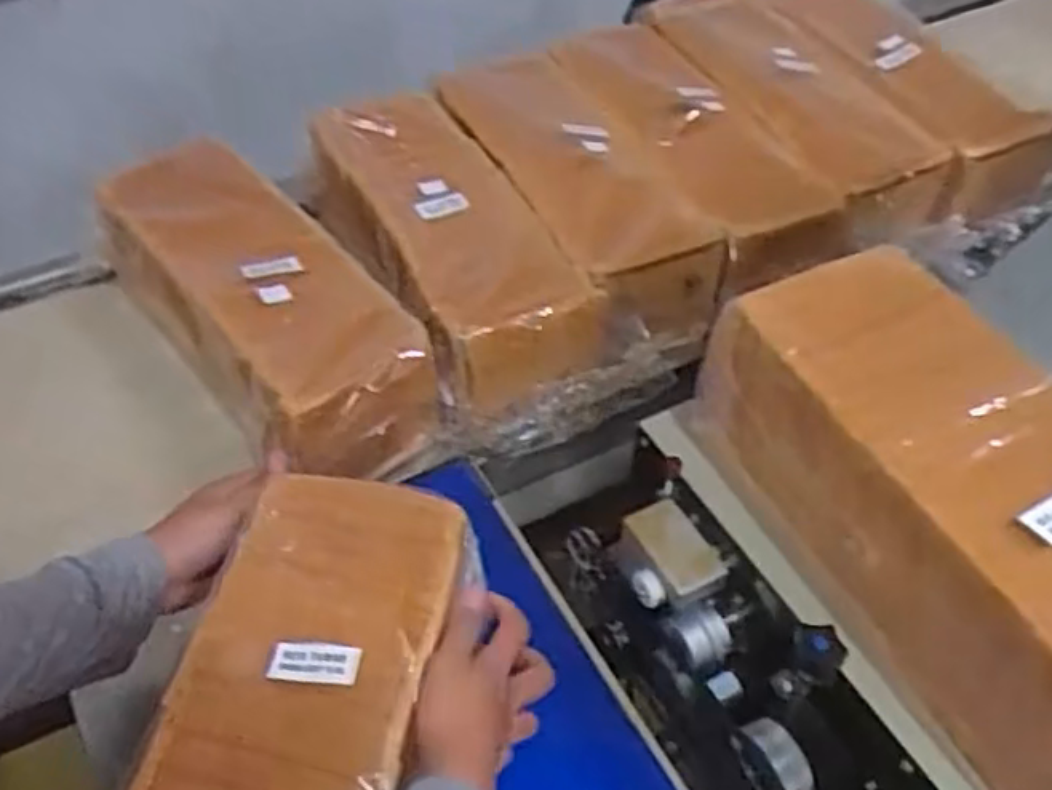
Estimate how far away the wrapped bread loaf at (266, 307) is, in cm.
84.8
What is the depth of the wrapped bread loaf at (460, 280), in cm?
90.3
